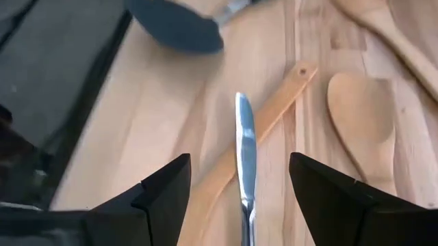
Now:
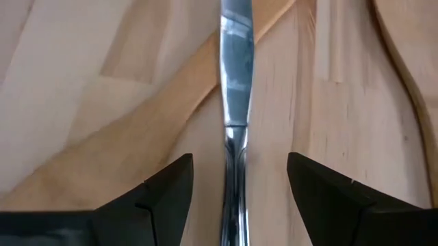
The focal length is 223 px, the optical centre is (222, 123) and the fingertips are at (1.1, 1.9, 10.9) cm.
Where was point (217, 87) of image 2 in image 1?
[236, 174]
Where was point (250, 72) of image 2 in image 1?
[254, 163]
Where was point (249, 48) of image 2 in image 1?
[253, 146]
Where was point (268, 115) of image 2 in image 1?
[267, 192]
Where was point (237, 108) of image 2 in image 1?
[248, 186]
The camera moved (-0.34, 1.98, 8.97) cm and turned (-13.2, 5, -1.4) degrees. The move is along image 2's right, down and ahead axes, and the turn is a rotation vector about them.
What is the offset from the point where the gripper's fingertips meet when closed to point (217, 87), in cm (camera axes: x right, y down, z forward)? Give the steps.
Same point in image 1: (236, 174)
Lens distortion: small
Corrected for the turn = (236, 174) rotated by (13.2, -5, 1.4) degrees = (216, 122)
Disparity in y = 122 - 87 = 35 px
Pixels from centre = 122 - 123 = -1 px
Depth = (focal length · move down - pixels from centre · move ahead) / disparity = (223 · 1.98 - (-1) · 8.97) / 35 = (441.54 - (-8.97)) / 35 = 450.51 / 35 = 12.9 cm
Right of the camera = (x - centre x) · depth / focal length = (217 - 222) · 12.9 / 223 = -0.3 cm
Down from the camera = (y - centre y) · depth / focal length = (87 - 123) · 12.9 / 223 = -2.1 cm
From the fingertips = (right, down, depth) - fingertips = (-0.3, -2.1, 12.9) - (1.1, 1.9, 10.9) = (-1.4, -4.0, 2.0) cm
Would the fingertips close on that exact spot? no
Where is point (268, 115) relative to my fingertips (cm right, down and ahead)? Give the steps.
Same point in image 1: (267, 192)
Lens distortion: small
Corrected for the turn = (267, 192) rotated by (13.2, -5, 1.4) degrees = (245, 139)
Disparity in y = 139 - 115 = 24 px
Pixels from centre = 139 - 123 = 16 px
Depth = (focal length · move down - pixels from centre · move ahead) / disparity = (223 · 1.98 - 16 · 8.97) / 24 = (441.54 - 143.52) / 24 = 298.02 / 24 = 12.4 cm
Right of the camera = (x - centre x) · depth / focal length = (268 - 222) · 12.4 / 223 = 2.6 cm
Down from the camera = (y - centre y) · depth / focal length = (115 - 123) · 12.4 / 223 = -0.4 cm
From the fingertips = (right, down, depth) - fingertips = (2.6, -0.4, 12.4) - (1.1, 1.9, 10.9) = (1.5, -2.3, 1.5) cm
Would the fingertips close on that exact spot? no
